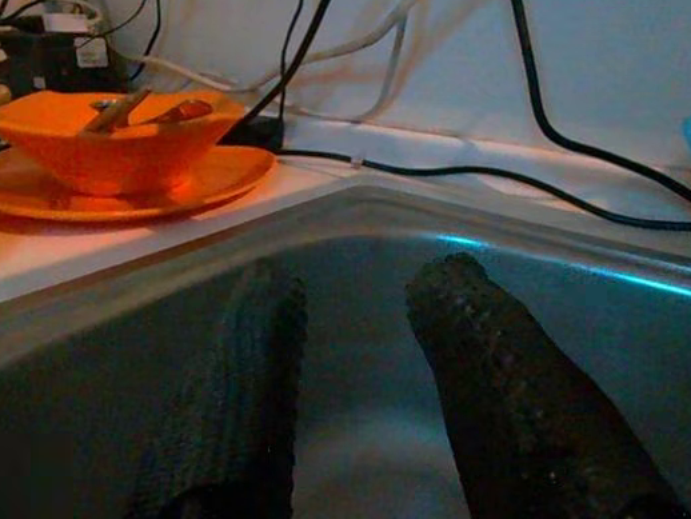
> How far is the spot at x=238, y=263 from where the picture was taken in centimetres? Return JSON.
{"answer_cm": 31.3}
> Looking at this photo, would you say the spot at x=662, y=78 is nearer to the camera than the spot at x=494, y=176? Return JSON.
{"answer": true}
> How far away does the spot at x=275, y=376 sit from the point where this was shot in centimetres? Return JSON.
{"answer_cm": 7.1}
